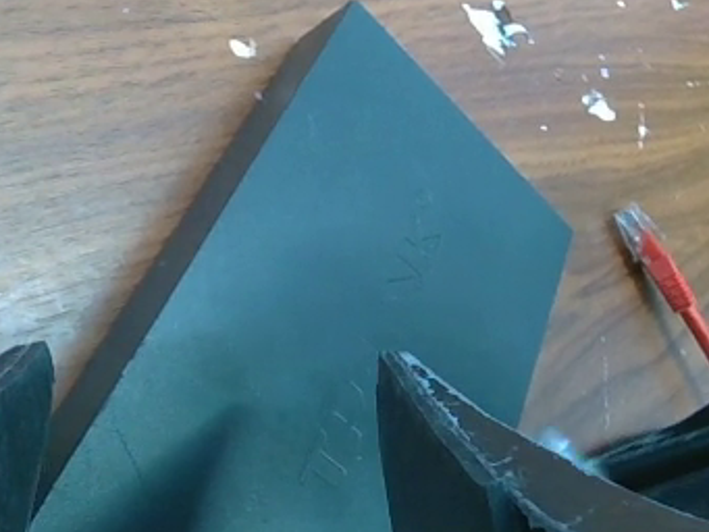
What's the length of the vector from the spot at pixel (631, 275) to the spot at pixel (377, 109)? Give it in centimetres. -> The spot at pixel (631, 275) and the spot at pixel (377, 109) sit about 15.4 cm from each other.
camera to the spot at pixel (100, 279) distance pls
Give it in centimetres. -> From the lens, the spot at pixel (100, 279) is about 17.6 cm away.
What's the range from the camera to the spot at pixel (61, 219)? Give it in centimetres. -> Along the camera's viewing axis, the spot at pixel (61, 219) is 17.3 cm out.
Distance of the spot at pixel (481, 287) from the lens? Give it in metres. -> The depth of the spot at pixel (481, 287) is 0.220 m.
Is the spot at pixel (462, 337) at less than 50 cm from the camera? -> yep
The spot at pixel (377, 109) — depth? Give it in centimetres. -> Looking through the camera, the spot at pixel (377, 109) is about 21.0 cm away.
